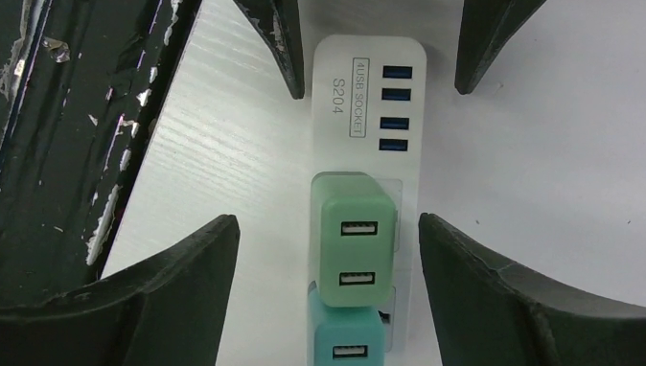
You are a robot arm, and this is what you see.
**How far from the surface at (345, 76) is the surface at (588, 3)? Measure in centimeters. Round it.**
13 cm.

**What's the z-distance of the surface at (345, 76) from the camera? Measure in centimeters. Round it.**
17 cm.

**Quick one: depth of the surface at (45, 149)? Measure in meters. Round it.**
0.21 m.

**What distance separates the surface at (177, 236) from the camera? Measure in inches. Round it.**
9 in.

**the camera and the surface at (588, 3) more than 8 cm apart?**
Yes.

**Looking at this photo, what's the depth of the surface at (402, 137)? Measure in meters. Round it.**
0.18 m.

